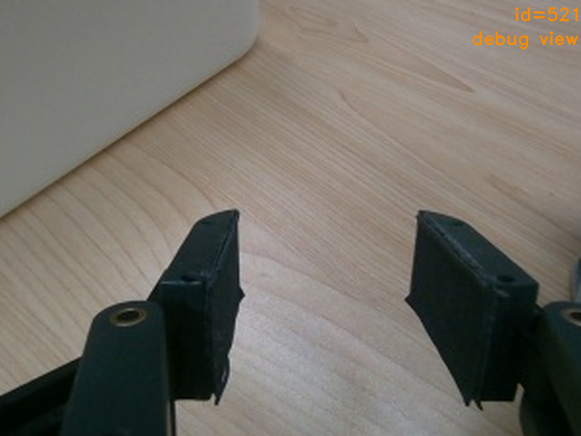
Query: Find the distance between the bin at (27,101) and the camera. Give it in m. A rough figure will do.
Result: 0.17 metres.
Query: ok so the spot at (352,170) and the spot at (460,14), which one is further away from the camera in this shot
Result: The spot at (460,14) is further away.
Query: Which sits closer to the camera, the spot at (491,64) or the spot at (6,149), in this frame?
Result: The spot at (6,149) is closer.
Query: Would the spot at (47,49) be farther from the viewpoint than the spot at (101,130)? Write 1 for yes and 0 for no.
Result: 0
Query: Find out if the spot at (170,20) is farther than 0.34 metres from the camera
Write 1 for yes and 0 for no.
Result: 0
